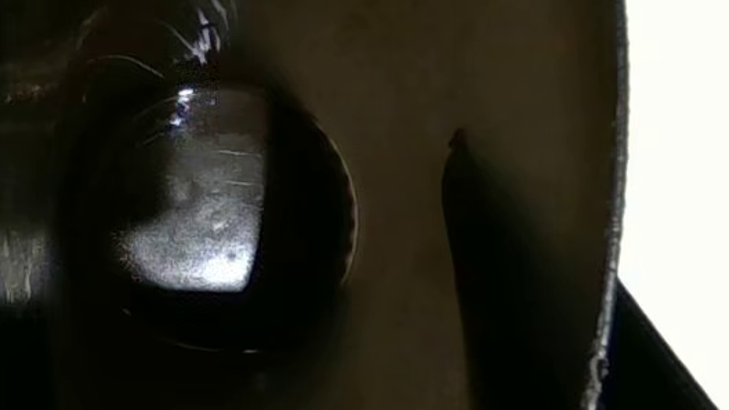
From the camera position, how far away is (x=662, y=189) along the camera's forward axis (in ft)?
0.66

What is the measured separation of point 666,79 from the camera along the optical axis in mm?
204

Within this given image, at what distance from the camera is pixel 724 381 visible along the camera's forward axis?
0.20 meters

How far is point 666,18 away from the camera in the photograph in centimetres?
20.6

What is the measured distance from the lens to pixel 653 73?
205 mm
